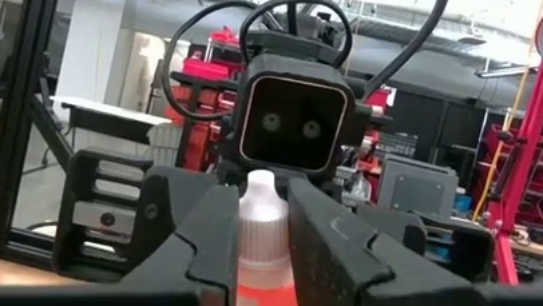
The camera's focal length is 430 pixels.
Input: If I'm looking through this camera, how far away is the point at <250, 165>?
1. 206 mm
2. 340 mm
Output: 1
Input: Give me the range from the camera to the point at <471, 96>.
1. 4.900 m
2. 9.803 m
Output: 1
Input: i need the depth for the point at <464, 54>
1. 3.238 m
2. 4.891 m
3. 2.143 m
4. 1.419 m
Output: 2
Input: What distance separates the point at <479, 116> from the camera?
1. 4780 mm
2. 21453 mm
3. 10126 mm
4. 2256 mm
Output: 1
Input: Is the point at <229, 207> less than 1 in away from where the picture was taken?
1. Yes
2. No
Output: 2
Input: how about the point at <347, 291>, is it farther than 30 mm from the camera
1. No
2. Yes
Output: 2
